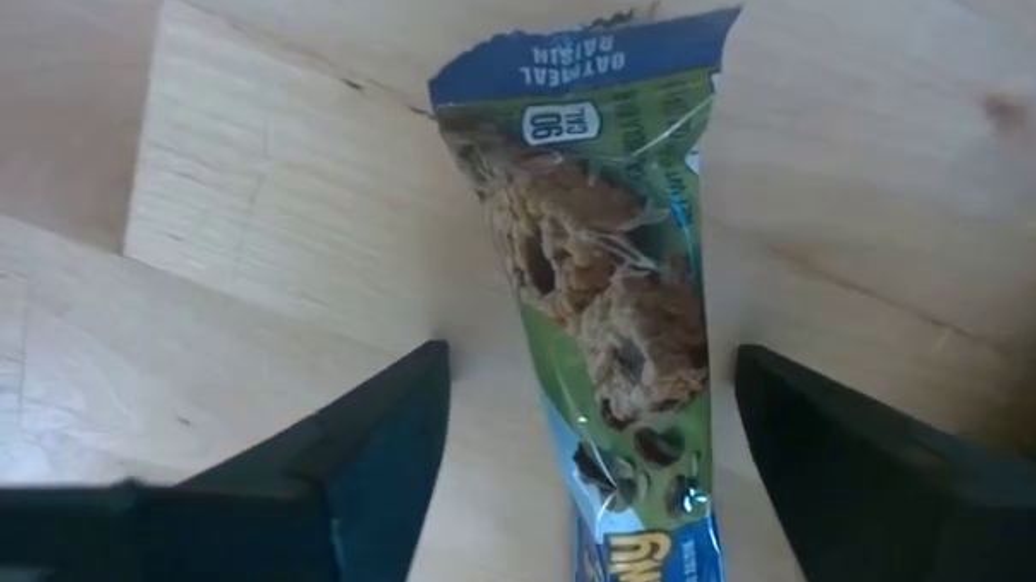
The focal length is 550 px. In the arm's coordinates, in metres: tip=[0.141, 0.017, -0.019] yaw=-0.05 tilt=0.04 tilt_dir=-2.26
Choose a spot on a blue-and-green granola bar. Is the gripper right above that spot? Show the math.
Blue-and-green granola bar: at (610, 339)
Going straight down, the gripper lands at: (601, 369)
Error right in the image ≈ -0.001 m
Error up in the image ≈ 0.019 m
Image right, in the arm's axes = (cos(yaw), sin(yaw)) = (cos(-0.05), sin(-0.05)) = (0.999, -0.050)
Image up, in the arm's axes = (-sin(yaw), cos(yaw)) = (0.050, 0.999)
Move = error right × image right + error up × image up = -0.001 × (0.999, -0.050) + 0.019 × (0.050, 0.999) = (0.000, 0.019) m
Target = tip + move = (0.141, 0.017) + (0.000, 0.019) = (0.141, 0.036) m
Distance to move = √(0.000² + 0.019²) = 0.019 m
Lined up (within 0.02 m)? 0.019 < 0.02, so yes
